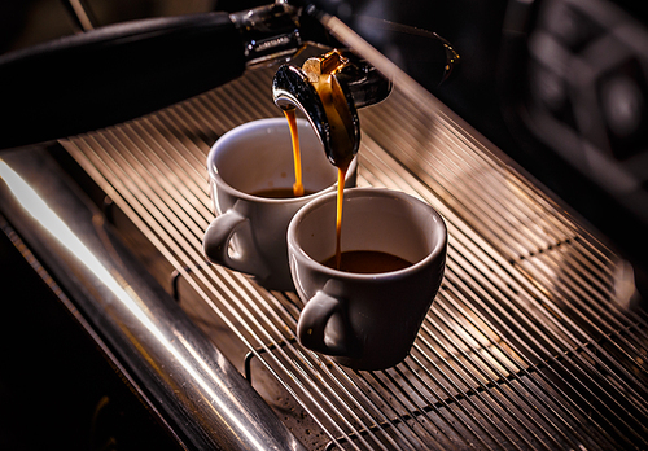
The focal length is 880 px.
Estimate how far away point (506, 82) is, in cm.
32.7
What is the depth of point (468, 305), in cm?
40.1
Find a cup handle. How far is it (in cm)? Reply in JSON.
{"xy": [223, 239], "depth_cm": 39.9}
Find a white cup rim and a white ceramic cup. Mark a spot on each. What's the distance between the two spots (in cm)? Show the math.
White cup rim: pixel (259, 198), depth ≈ 40.0 cm
White ceramic cup: pixel (366, 297), depth ≈ 34.9 cm
Gap across the image ≈ 6.1 cm
Depth gap = 40.0 - 34.9 = 5.1 cm
Total distance = √(gap across the image² + depth gap²) = √(6.1² + 5.1²) = 8.0 cm
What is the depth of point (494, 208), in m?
0.437
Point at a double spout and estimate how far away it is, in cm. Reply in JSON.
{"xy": [331, 97], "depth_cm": 32.1}
